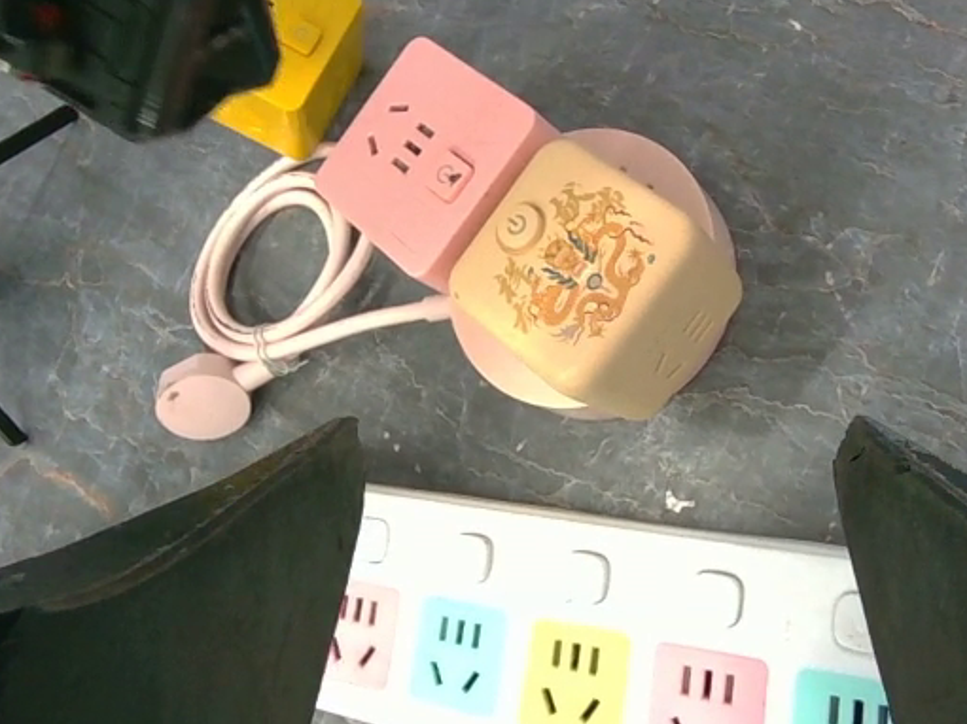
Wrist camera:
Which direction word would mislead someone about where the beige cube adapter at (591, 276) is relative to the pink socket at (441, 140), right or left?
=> left
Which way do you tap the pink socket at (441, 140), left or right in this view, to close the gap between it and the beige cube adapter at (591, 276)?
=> right
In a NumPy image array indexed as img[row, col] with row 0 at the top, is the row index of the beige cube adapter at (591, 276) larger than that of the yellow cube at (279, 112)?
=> yes
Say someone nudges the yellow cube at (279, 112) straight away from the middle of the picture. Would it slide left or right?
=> left
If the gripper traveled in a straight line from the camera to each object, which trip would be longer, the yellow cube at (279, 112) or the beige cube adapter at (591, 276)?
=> the yellow cube
